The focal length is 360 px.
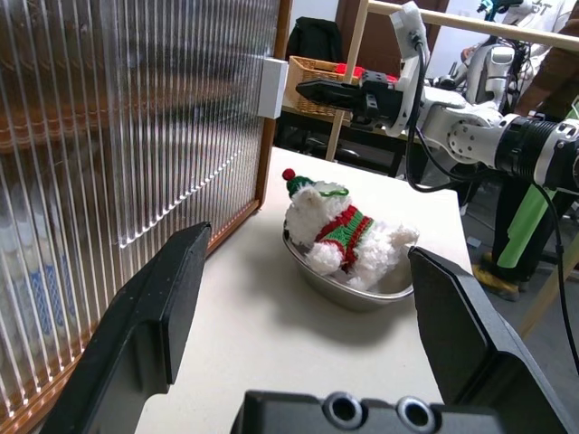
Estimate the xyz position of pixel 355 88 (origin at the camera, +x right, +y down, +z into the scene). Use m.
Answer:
(0.074, -0.144, 0.391)

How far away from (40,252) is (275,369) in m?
0.191

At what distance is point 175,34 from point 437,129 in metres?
0.296

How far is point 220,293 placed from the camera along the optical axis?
352 mm

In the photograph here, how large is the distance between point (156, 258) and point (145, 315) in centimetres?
1.8

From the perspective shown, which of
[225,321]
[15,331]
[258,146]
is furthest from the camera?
[258,146]

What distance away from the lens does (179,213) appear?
291 millimetres

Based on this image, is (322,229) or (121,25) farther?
(322,229)

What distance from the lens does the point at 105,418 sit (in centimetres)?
5.8

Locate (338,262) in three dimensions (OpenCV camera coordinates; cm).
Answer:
(4.7, 4.2, 34.1)

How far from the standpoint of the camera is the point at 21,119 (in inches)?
5.81

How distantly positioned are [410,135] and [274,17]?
0.621 feet

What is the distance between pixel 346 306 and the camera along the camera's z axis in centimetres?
35.4

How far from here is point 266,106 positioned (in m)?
0.396

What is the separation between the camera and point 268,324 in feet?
1.075

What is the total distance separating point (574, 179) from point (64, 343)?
1.361 ft

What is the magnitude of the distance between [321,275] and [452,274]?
0.257 meters

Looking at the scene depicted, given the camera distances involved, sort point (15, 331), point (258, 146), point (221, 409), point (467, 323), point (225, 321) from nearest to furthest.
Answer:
point (467, 323) → point (15, 331) → point (221, 409) → point (225, 321) → point (258, 146)

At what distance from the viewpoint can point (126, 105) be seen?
0.198 metres

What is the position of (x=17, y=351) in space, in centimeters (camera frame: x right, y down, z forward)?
(-14.0, 6.9, 18.2)

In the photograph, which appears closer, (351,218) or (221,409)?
(221,409)

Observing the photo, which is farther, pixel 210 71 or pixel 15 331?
pixel 210 71

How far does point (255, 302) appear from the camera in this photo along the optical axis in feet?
1.144
